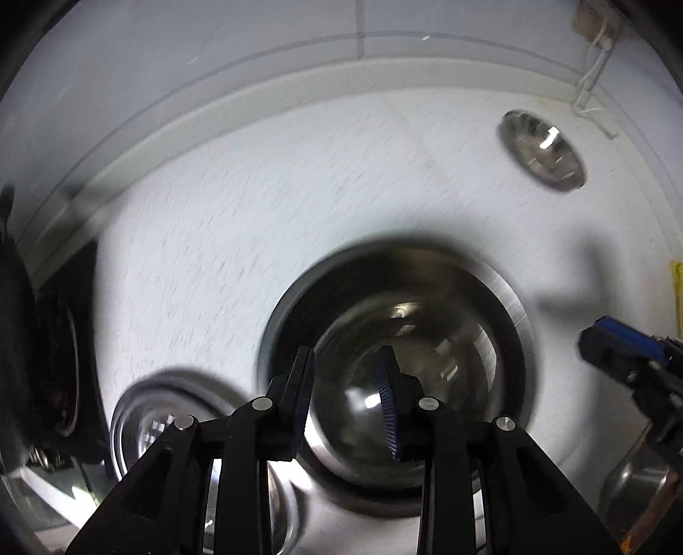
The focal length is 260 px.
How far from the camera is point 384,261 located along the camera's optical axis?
0.616 ft

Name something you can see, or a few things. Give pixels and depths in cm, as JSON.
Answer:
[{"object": "larger bowl", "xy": [510, 308], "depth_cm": 16.1}, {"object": "steel bowl", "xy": [445, 356], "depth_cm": 18.8}]

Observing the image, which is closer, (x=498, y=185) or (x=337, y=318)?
(x=337, y=318)

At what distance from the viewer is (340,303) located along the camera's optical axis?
195 mm

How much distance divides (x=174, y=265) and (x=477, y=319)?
29.2 centimetres

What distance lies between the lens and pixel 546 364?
0.643ft

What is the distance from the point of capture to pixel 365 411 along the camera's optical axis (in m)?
0.185

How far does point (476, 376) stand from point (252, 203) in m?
0.263

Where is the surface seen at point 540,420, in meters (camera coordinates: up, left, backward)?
(-0.132, -0.197, -0.181)

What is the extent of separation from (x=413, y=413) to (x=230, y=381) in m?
0.187

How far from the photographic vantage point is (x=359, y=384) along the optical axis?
0.192 meters

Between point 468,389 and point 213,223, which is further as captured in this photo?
point 213,223

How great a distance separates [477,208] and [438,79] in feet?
0.755

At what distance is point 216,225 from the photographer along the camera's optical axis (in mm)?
249

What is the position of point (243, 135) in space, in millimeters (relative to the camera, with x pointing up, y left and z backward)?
(198, 128, -284)

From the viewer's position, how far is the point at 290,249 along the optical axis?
238 mm

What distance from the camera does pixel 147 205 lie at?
0.873 feet
